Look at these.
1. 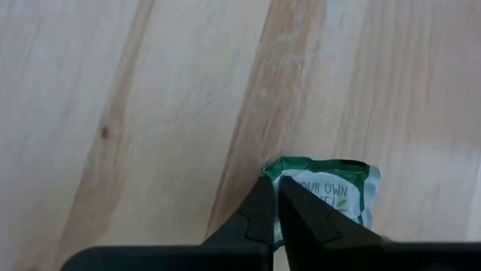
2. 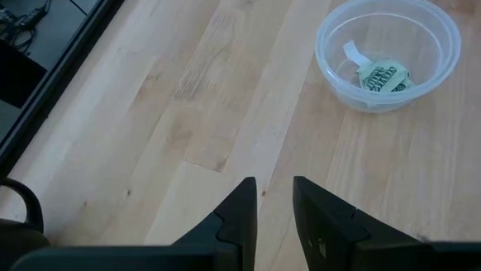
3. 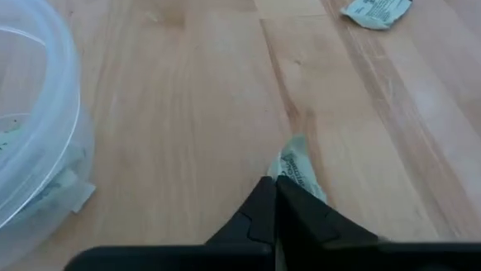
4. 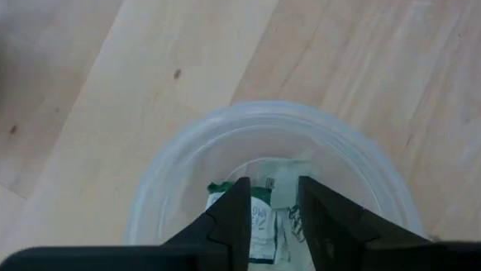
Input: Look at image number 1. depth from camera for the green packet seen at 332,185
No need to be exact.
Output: 98 mm
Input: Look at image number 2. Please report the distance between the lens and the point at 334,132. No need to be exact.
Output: 246 mm
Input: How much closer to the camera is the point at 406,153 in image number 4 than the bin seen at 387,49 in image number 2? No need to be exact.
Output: 117 mm
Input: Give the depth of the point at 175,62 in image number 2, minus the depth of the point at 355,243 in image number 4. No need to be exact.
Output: 273 mm
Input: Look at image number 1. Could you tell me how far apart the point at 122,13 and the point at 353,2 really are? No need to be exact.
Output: 86 mm
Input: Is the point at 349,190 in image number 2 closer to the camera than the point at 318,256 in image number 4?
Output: No
